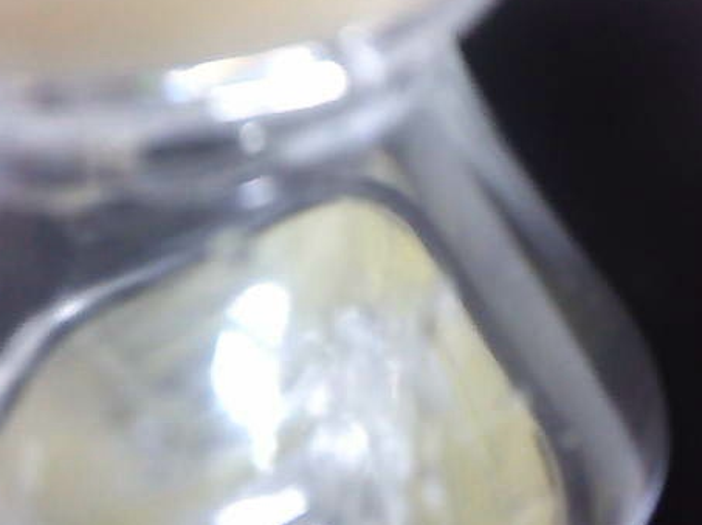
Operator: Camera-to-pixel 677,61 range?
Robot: 17.4 centimeters
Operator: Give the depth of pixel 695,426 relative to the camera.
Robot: 17.0 centimeters
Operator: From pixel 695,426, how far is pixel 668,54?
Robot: 9.1 centimeters
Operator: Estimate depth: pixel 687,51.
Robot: 17.4 centimeters
